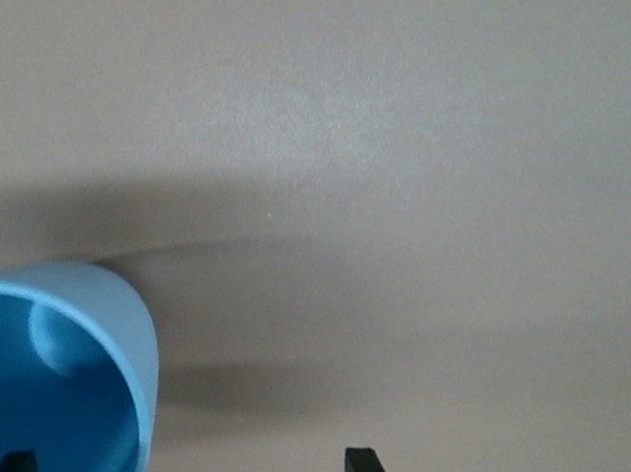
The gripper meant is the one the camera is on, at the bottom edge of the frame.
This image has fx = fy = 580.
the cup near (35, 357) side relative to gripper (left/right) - Left.
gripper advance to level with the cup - 7.1 centimetres.
